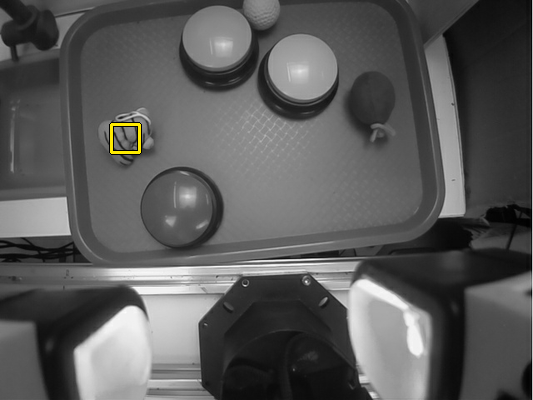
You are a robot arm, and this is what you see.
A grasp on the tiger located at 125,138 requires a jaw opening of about 5.4cm.
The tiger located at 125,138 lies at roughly 27.4cm from the camera.
